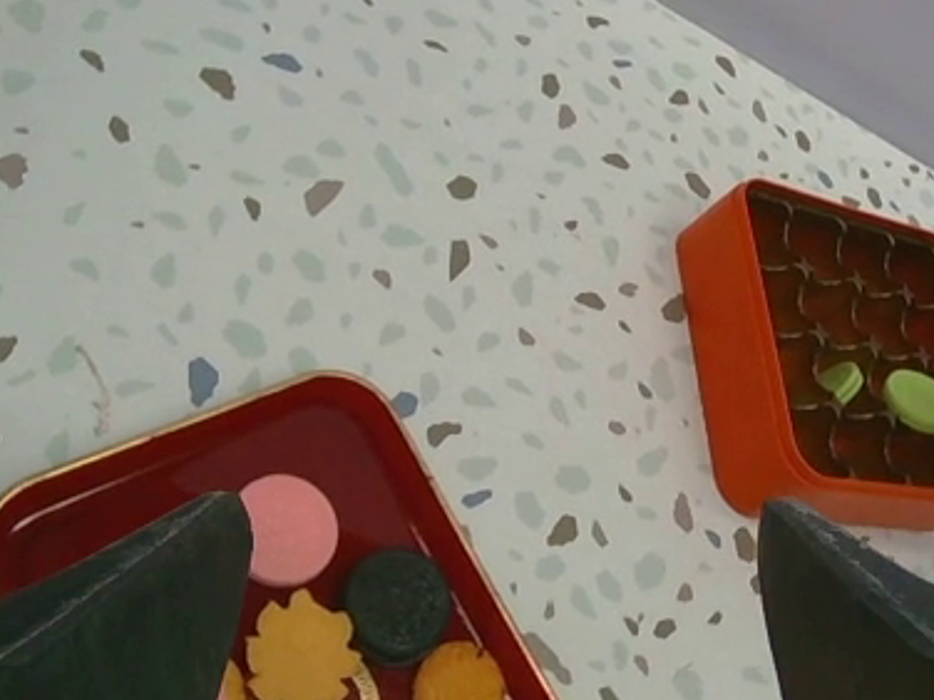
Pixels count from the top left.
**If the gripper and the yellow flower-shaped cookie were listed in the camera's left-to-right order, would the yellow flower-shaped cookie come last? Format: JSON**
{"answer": "no"}

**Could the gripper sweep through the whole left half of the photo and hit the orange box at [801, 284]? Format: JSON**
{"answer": "no"}

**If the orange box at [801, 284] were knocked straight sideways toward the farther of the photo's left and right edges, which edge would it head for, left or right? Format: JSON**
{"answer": "left"}

